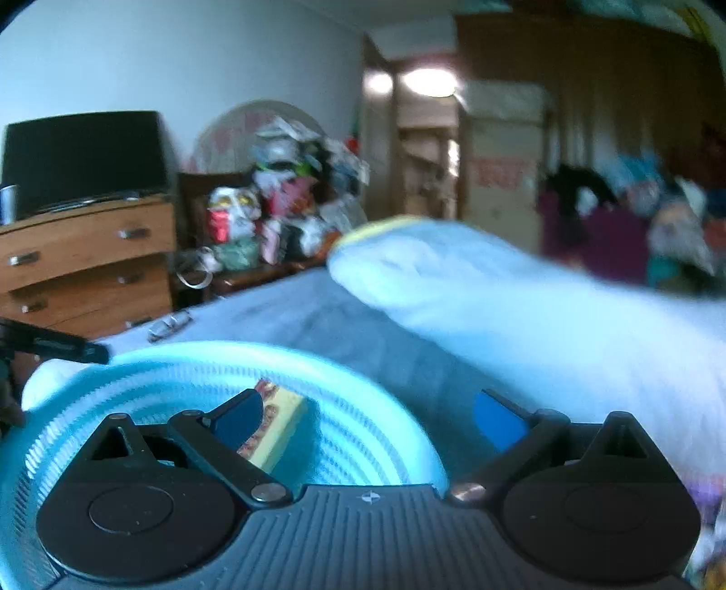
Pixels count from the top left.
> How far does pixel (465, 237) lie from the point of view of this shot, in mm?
977 millimeters from the camera.
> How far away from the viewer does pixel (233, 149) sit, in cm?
Close to 186.3 centimeters.
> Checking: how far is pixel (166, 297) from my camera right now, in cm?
I'd say 136.0 centimeters.
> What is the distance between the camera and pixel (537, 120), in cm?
Pixel (537, 120) sits about 144.5 centimeters away.
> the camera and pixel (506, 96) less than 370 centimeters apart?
Yes.
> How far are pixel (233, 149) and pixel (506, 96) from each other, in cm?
Around 165.3 centimeters.
